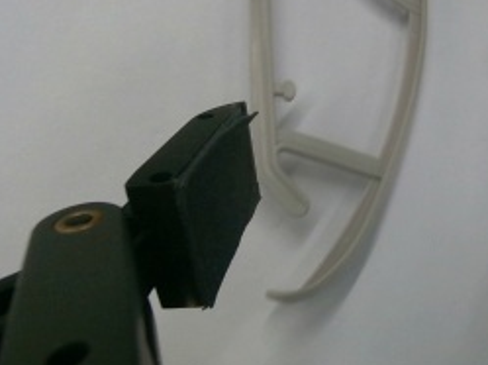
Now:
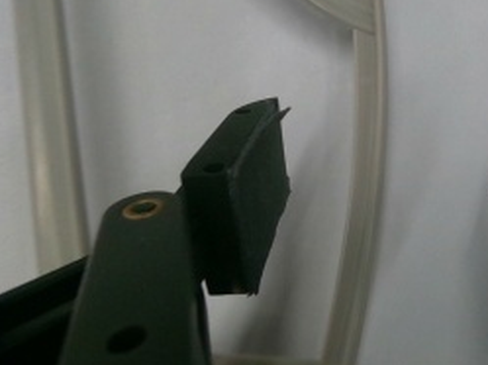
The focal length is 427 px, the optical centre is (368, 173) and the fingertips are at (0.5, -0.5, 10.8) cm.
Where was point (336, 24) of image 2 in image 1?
[399, 10]
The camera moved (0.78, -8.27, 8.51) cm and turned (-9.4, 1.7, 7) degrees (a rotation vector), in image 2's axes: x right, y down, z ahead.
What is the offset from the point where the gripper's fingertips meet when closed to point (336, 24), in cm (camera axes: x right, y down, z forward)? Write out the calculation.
Same point in image 1: (399, 10)
Lens distortion: small
With the camera's turn undone = (399, 10) rotated by (9.4, -1.7, -7) degrees = (362, -78)
Shift in y = -78 - 24 = -102 px
Pixels from centre = -78 - 173 = -251 px
Depth = (focal length × move down - pixels from centre × move ahead) / shift = (427 × (-8.27) - (-251) × 8.51) / (-102) = (-3531.29 - (-2136.01)) / (-102) = -1395.28 / (-102) = 13.7 cm
Right of the camera = (x - centre x) × depth / focal length = (336 - 368) × 13.7 / 427 = -1.0 cm
Down from the camera = (y - centre y) × depth / focal length = (24 - 173) × 13.7 / 427 = -4.8 cm
From the fingertips = (right, down, depth) - fingertips = (-1.0, -4.8, 13.7) - (0.5, -0.5, 10.8) = (-1.5, -4.3, 2.9) cm
Is that point where the fingertips would close? no
